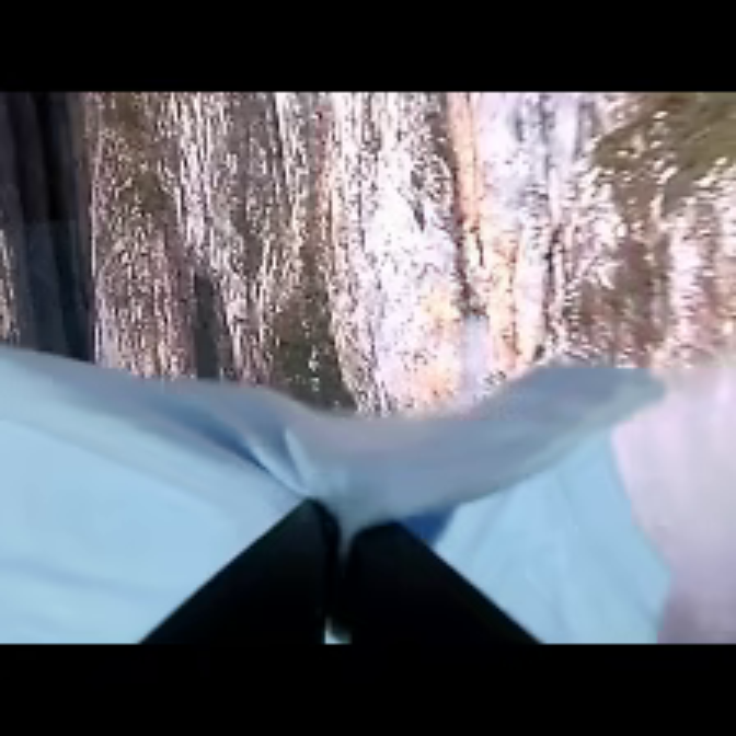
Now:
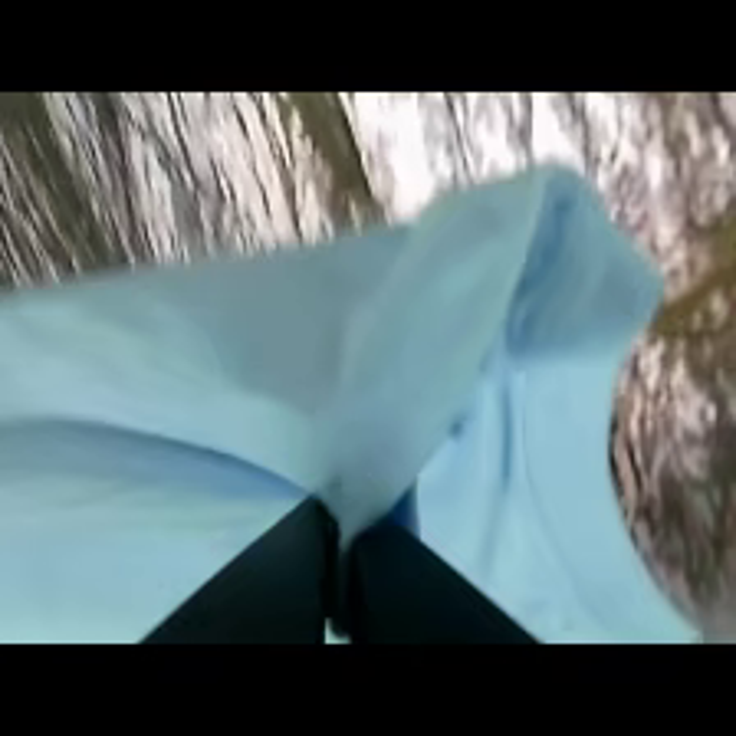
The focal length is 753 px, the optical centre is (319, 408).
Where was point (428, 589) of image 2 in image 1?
on the gripper
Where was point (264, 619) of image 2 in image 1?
on the gripper
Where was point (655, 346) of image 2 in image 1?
out of view
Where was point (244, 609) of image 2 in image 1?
on the gripper
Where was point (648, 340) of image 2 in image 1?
out of view
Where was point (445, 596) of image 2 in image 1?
on the gripper
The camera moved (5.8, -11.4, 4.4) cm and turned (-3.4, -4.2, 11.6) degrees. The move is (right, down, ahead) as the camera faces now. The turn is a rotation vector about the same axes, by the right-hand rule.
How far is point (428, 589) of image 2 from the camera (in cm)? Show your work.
Same point in image 1: it moves with the camera, so can't triangulate
Estimated depth ≈ 11.4 cm
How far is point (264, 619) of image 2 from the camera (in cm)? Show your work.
Same point in image 1: it moves with the camera, so can't triangulate
Estimated depth ≈ 10.3 cm
